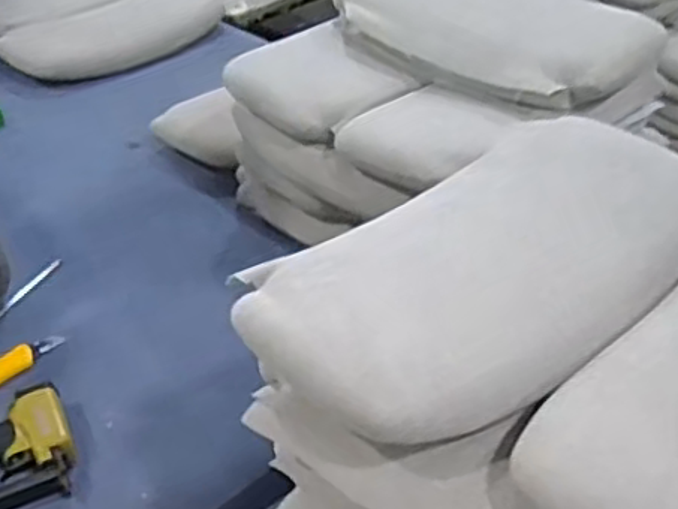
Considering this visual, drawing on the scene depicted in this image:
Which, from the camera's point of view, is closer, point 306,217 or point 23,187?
point 306,217

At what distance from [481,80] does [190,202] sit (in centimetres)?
45.6

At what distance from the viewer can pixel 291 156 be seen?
43.55 inches

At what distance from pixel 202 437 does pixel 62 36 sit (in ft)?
3.51

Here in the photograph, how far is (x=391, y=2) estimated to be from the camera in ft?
3.88

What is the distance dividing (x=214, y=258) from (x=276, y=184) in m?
0.13

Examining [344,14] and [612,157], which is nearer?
[612,157]

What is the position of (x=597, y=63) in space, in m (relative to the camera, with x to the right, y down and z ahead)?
(0.313, -0.230, 1.051)

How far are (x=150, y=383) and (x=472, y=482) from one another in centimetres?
50.4

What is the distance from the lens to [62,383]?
3.217 feet

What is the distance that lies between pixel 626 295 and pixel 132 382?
56.6 centimetres

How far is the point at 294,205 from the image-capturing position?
3.761 feet

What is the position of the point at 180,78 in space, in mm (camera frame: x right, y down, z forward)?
(-293, -324, 1582)

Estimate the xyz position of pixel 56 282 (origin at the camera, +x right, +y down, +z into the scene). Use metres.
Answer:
(-0.379, 0.037, 1.129)

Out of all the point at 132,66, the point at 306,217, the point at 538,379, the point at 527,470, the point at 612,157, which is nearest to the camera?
the point at 527,470

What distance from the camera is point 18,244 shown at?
1204 millimetres

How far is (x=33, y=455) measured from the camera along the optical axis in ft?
2.83

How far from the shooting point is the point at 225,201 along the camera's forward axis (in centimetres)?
126.4

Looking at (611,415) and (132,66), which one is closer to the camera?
(611,415)

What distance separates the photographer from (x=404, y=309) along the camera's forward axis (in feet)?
2.11

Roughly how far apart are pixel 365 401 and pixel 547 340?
0.537 ft

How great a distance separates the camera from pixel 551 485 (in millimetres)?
523

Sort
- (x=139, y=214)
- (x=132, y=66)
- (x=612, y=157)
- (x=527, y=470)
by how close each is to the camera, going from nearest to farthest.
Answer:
(x=527, y=470) → (x=612, y=157) → (x=139, y=214) → (x=132, y=66)
